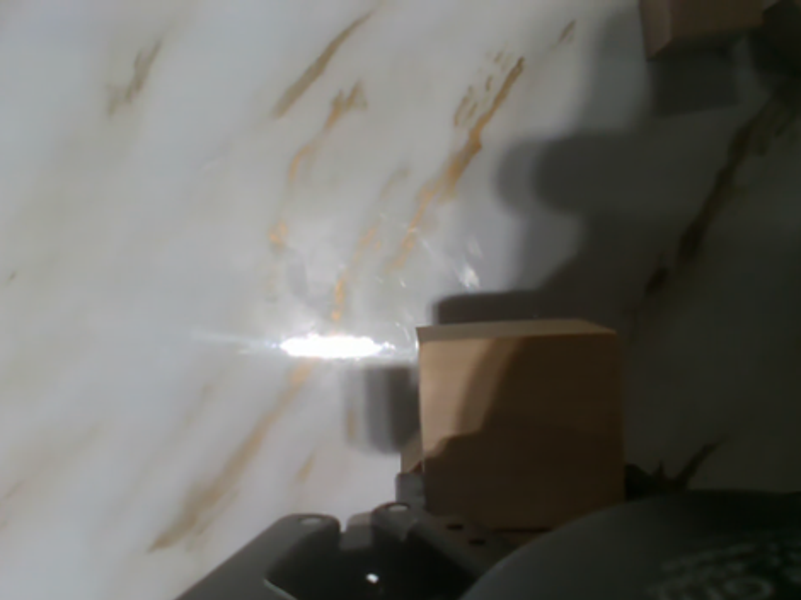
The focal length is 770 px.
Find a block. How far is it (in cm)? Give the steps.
Location: (518, 450)
Opposite edges: (421, 426), (621, 426)
Apparent span = 621 − 421 = 200 px
True span ≈ 4.9 cm
Distance = focal length × true span ÷ apparent span = 770 × 4.9 ÷ 200 = 18.9 cm
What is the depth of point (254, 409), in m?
0.293
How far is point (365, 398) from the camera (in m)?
0.291
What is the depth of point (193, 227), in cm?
28.9
